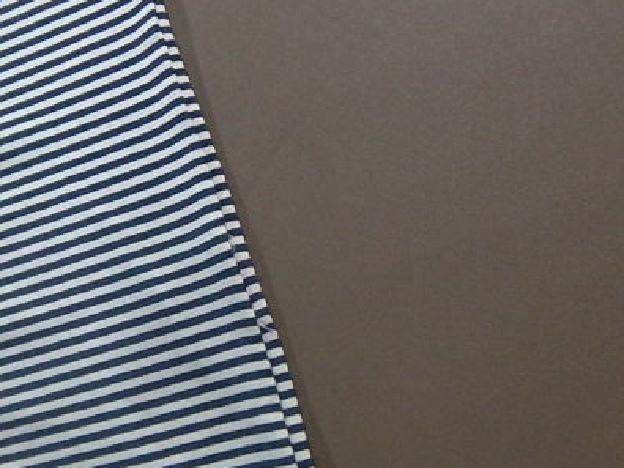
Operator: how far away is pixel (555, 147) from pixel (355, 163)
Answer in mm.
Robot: roughly 73 mm
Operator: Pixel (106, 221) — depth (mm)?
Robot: roughly 300 mm
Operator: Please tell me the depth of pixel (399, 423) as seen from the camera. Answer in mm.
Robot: roughly 259 mm
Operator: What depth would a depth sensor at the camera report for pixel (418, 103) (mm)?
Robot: roughly 265 mm
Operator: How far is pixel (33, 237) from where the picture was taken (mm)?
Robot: roughly 308 mm
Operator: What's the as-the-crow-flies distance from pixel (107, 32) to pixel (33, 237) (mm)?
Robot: roughly 89 mm
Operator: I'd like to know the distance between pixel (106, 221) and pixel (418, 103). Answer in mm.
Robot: roughly 133 mm
